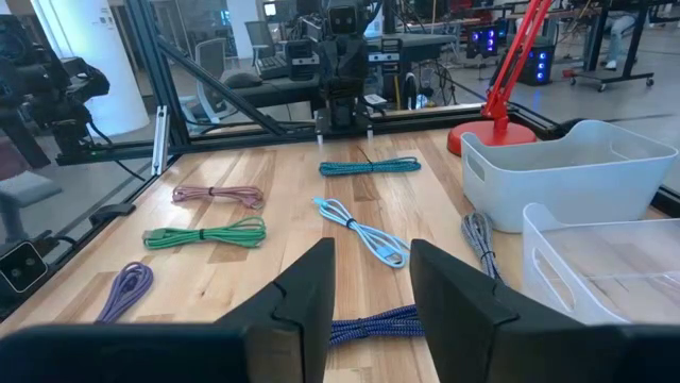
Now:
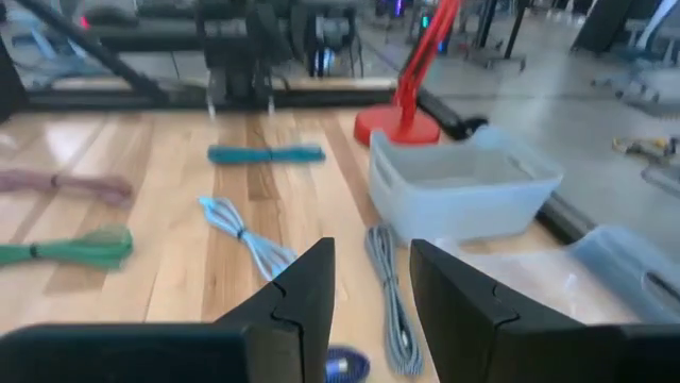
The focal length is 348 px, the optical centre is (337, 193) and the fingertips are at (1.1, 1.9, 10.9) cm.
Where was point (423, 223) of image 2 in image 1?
[517, 204]
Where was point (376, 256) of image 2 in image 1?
[473, 237]
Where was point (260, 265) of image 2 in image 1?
[368, 244]
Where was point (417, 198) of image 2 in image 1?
[507, 177]
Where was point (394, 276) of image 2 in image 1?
[491, 251]
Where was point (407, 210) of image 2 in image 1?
[501, 193]
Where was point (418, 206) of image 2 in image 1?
[509, 186]
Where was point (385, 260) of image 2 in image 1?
[481, 239]
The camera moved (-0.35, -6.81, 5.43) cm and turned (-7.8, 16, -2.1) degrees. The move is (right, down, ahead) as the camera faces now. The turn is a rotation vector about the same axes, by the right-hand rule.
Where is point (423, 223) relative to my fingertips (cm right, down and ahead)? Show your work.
In image 1: (517, 204)
Lens distortion: small
Without the rotation = (517, 204) rotated by (7.8, -16, 2.1) degrees = (408, 162)
Parallax in y = 162 - 223 = -61 px
Pixels from centre = 162 - 193 = -31 px
Depth = (focal length · move down - pixels from centre · move ahead) / parallax = (348 · (-6.81) - (-31) · 5.43) / (-61) = (-2369.88 - (-168.33)) / (-61) = -2201.55 / (-61) = 36.1 cm
Right of the camera = (x - centre x) · depth / focal length = (423 - 337) · 36.1 / 348 = 8.9 cm
Down from the camera = (y - centre y) · depth / focal length = (223 - 193) · 36.1 / 348 = 3.1 cm
From the fingertips = (right, down, depth) - fingertips = (8.9, 3.1, 36.1) - (1.1, 1.9, 10.9) = (7.8, 1.2, 25.2) cm
Would closing now pinch that exact spot? no
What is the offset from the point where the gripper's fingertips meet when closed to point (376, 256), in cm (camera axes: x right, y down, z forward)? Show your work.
In image 1: (473, 237)
Lens distortion: small
Without the rotation = (473, 237) rotated by (7.8, -16, 2.1) degrees = (368, 191)
Parallax in y = 191 - 256 = -65 px
Pixels from centre = 191 - 193 = -2 px
Depth = (focal length · move down - pixels from centre · move ahead) / parallax = (348 · (-6.81) - (-2) · 5.43) / (-65) = (-2369.88 - (-10.86)) / (-65) = -2359.02 / (-65) = 36.3 cm
Right of the camera = (x - centre x) · depth / focal length = (376 - 337) · 36.3 / 348 = 4.1 cm
Down from the camera = (y - centre y) · depth / focal length = (256 - 193) · 36.3 / 348 = 6.6 cm
From the fingertips = (right, down, depth) - fingertips = (4.1, 6.6, 36.3) - (1.1, 1.9, 10.9) = (3.0, 4.7, 25.4) cm
Would closing now pinch that exact spot? no
